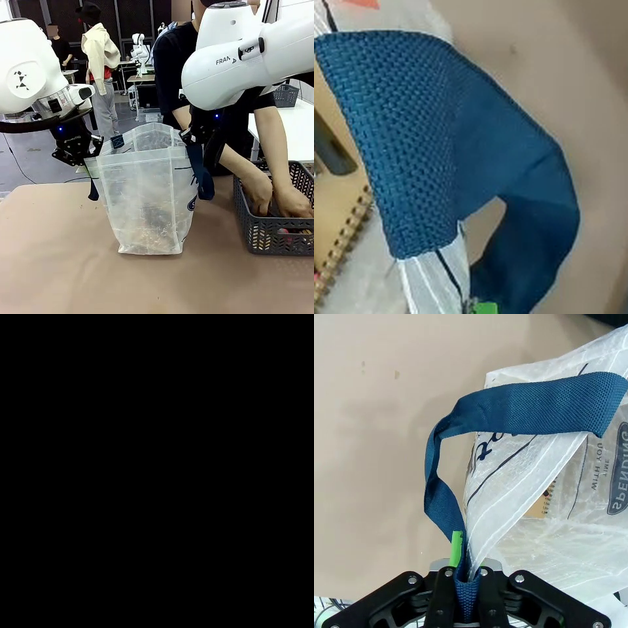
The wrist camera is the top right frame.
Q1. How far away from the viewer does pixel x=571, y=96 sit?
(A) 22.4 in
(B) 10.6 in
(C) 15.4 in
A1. (C)

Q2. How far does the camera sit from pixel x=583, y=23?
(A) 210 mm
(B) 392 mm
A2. (B)

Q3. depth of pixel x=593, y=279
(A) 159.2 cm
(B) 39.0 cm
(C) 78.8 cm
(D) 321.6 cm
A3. (B)

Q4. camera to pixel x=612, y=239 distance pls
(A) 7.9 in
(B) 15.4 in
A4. (B)

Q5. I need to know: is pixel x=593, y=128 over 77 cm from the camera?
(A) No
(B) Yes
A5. (A)

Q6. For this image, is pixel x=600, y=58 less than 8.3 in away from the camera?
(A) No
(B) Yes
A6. (A)

